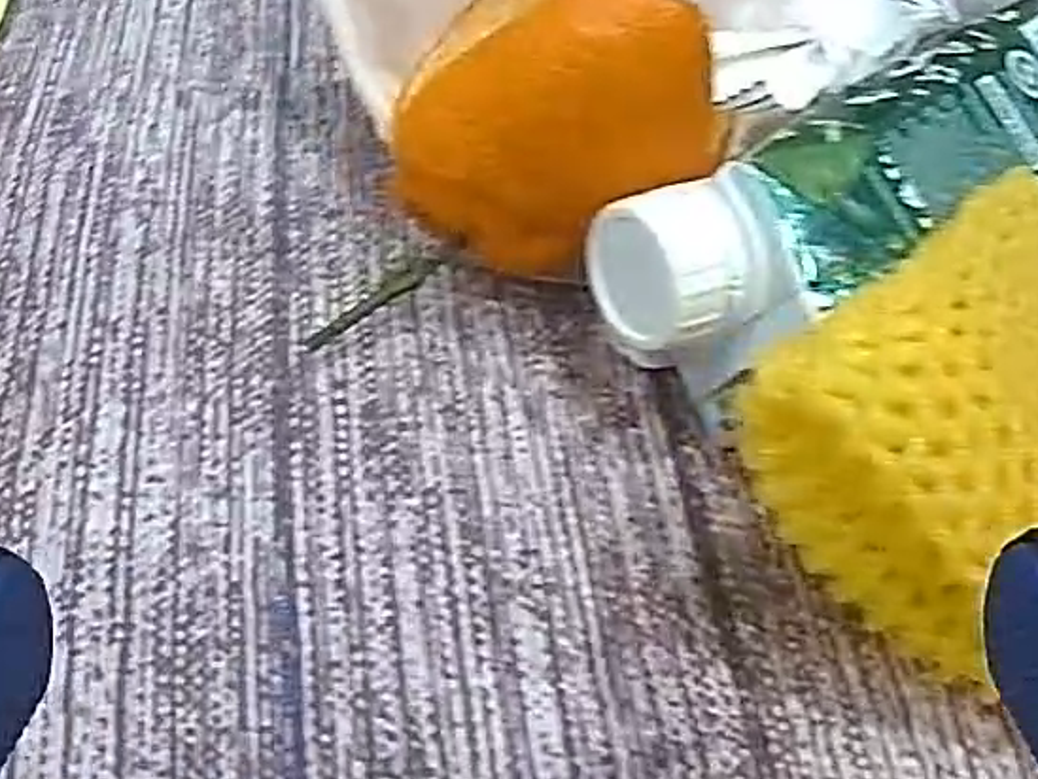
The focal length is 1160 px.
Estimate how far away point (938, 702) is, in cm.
18.4
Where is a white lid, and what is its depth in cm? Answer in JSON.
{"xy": [679, 258], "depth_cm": 19.5}
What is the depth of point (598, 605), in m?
0.196
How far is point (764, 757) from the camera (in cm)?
17.6
